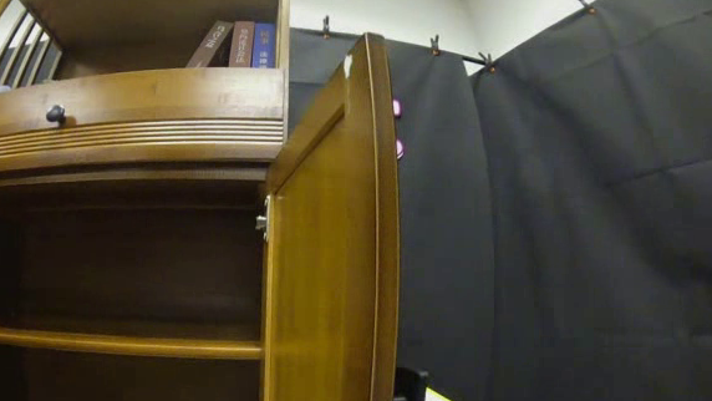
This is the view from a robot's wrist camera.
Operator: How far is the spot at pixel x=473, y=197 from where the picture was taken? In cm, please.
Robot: 114.6 cm.
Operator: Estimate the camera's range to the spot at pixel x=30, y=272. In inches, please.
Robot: 25.3 in.
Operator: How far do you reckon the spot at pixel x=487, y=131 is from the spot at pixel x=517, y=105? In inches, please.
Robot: 6.0 in.
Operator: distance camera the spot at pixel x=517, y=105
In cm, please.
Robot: 118.5 cm.
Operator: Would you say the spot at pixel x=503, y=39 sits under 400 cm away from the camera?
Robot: Yep.
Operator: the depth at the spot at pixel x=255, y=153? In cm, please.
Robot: 46.2 cm.
